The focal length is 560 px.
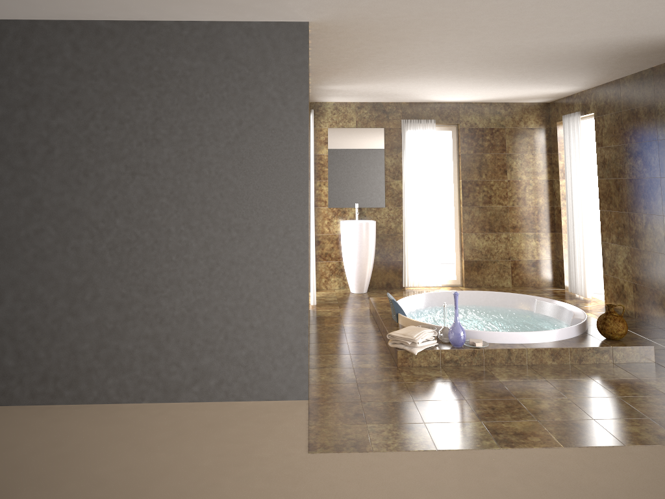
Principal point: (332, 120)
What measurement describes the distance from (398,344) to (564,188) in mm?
4169

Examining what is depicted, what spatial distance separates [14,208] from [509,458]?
3.29m

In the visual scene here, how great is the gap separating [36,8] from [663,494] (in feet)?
14.0

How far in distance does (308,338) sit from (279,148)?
126 centimetres

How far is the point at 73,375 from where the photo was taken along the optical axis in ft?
11.7

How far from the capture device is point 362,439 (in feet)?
10.0

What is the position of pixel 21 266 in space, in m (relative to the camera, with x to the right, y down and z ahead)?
(-2.01, 0.94, 3.64)

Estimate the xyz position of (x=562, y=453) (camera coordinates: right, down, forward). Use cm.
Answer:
(118, 171, 289)

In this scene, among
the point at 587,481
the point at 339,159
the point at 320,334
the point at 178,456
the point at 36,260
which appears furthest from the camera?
the point at 339,159

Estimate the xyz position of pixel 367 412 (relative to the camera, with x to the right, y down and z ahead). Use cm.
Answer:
(22, 177, 341)

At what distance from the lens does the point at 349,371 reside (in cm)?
414

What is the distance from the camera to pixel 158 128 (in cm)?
377

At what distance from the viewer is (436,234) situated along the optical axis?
24.6 feet

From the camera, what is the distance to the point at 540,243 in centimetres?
759

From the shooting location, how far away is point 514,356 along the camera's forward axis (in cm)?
429

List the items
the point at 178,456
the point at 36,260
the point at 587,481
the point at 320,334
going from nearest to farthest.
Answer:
the point at 587,481 < the point at 178,456 < the point at 36,260 < the point at 320,334

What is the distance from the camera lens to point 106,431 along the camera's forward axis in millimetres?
3161

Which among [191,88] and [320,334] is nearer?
[191,88]

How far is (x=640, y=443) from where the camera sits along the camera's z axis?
2.99 meters

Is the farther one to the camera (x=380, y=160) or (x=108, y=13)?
(x=380, y=160)

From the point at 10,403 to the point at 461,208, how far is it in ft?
18.4

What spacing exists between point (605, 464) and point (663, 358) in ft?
6.89

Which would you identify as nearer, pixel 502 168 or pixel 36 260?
pixel 36 260
